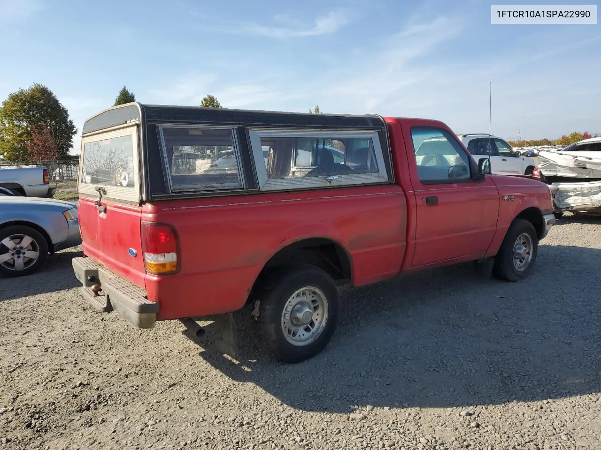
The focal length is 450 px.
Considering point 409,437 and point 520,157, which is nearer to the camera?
point 409,437

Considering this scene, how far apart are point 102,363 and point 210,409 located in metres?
1.20

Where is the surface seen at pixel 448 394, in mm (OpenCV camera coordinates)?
(1057, 1211, 3227)

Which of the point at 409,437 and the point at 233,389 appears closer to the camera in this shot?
the point at 409,437

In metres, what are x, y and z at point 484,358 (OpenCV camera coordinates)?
(1.51, 1.10, 3.72)

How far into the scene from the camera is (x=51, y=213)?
6.58 meters

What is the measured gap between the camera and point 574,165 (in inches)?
362

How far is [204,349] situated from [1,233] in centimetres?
402

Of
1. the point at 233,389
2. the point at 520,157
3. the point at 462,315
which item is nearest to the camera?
the point at 233,389

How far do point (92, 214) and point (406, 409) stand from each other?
3005 mm

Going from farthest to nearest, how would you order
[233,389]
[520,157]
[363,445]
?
[520,157] → [233,389] → [363,445]

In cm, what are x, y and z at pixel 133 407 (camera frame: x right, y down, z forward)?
(-115, 126, 312)

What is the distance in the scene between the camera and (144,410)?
121 inches

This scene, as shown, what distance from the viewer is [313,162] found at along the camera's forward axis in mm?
3979

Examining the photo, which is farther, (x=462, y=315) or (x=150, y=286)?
(x=462, y=315)

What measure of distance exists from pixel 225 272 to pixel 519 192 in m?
3.95

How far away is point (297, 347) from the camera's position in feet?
12.1

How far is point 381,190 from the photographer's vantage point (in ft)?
13.6

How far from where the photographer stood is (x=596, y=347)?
3865mm

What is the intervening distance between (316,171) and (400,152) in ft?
3.27

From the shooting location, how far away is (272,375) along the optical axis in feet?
11.6

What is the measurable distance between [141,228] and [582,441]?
9.99 ft

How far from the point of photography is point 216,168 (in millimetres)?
3338
